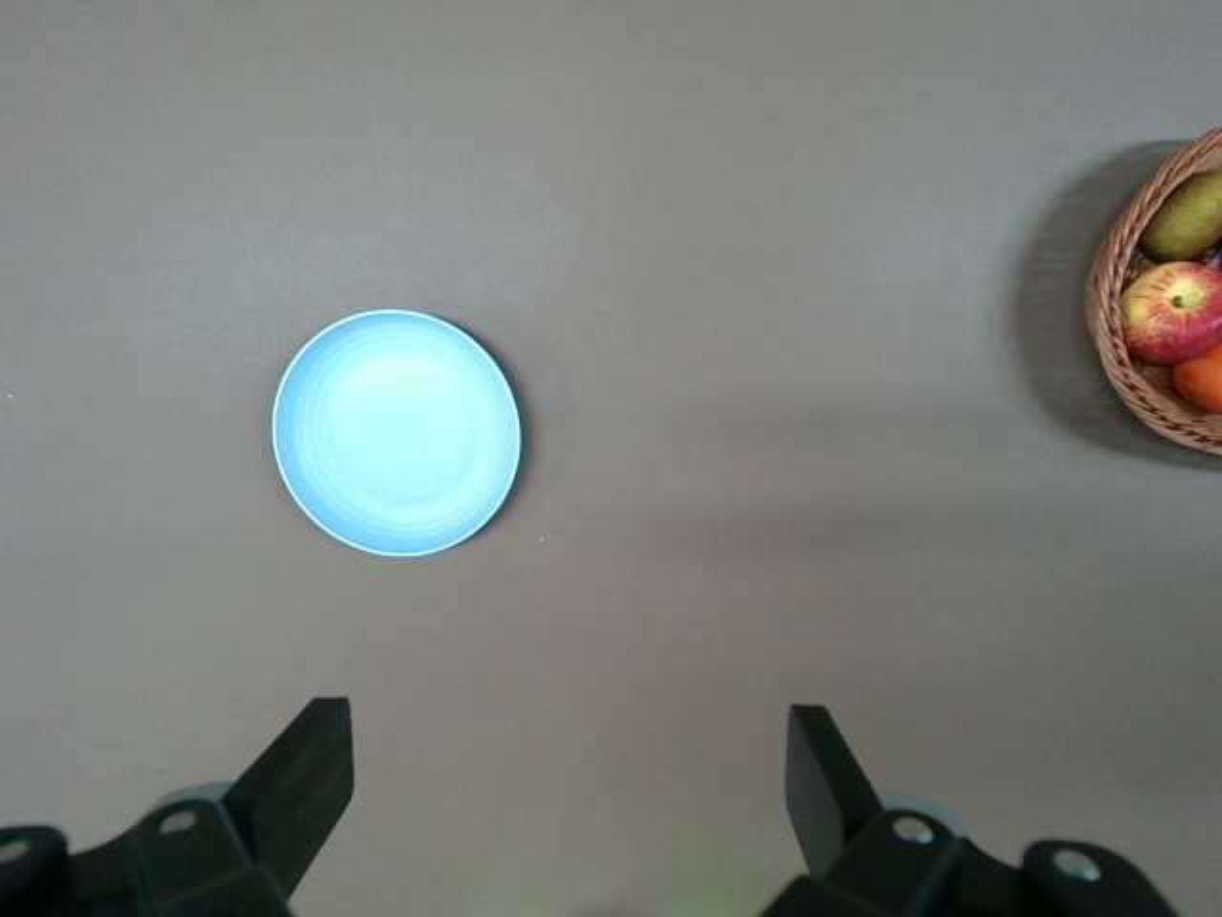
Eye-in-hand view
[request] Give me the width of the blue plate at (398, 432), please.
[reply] 0.201 m.
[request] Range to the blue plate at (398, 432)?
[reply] 0.609 m.
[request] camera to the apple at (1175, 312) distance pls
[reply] 0.528 m.
